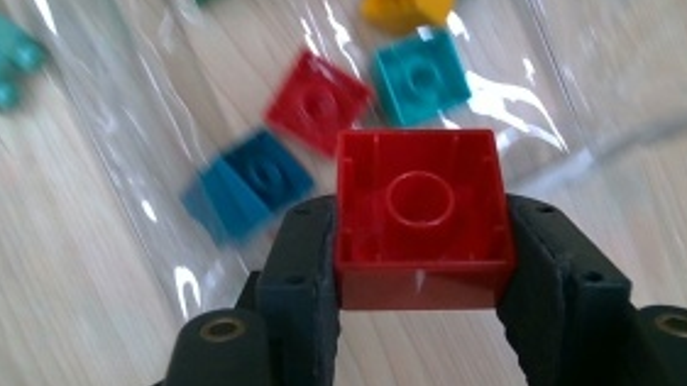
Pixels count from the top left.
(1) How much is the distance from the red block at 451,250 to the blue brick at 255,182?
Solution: The estimated distance from the blue brick at 255,182 to the red block at 451,250 is 113 millimetres.
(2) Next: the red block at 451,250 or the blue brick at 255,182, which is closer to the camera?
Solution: Of the red block at 451,250 and the blue brick at 255,182, nearest the camera position is the red block.
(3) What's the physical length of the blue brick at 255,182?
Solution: The longest measurement of the blue brick at 255,182 is around 45 millimetres.
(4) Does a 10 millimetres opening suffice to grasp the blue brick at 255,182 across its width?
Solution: No
